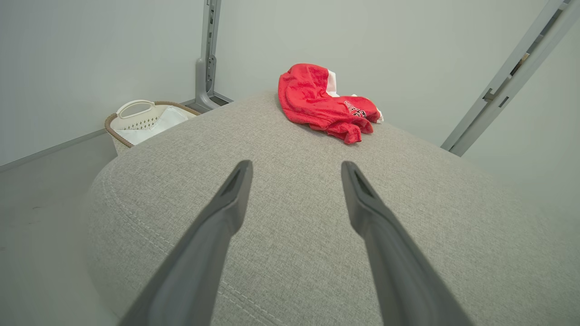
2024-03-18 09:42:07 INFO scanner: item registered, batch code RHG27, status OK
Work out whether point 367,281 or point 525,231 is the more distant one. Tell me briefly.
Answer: Given point 367,281 and point 525,231, the farther one from the lens is point 525,231.
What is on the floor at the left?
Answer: A basket with a handle
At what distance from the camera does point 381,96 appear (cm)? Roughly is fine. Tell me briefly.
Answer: In this image, the depth of point 381,96 is roughly 76cm.
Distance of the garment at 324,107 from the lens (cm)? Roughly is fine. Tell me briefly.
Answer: Seen from the camera, the garment at 324,107 lies at a depth of 36cm.
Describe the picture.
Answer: A robot gripper's two grey fingers reach over a grey fabric surface with a crumpled red and white garment on it, and a basket stands on the floor behind.
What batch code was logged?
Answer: RHG27
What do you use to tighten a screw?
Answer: A screwdriver
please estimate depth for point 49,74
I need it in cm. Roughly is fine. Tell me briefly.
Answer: The depth of point 49,74 is 46cm.
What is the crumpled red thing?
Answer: A piece of clothing
